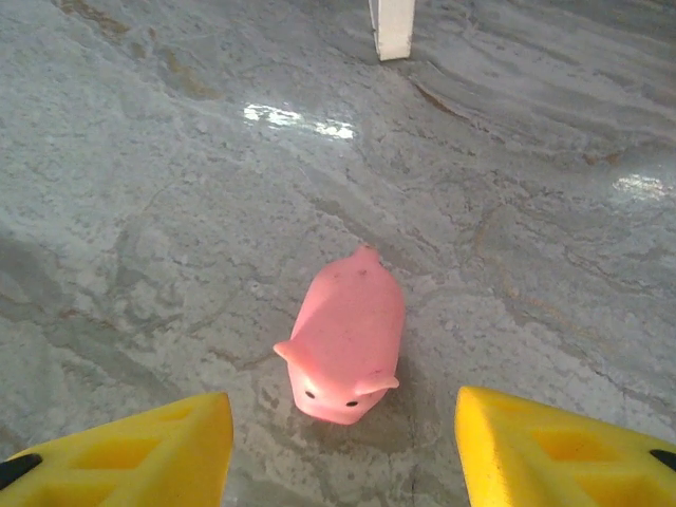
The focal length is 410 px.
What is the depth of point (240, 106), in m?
0.158
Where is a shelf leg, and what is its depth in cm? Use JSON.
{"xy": [393, 26], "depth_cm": 13.9}
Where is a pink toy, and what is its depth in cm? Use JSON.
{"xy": [348, 338], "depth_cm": 10.8}
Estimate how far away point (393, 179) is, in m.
0.145
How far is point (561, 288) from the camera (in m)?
0.131
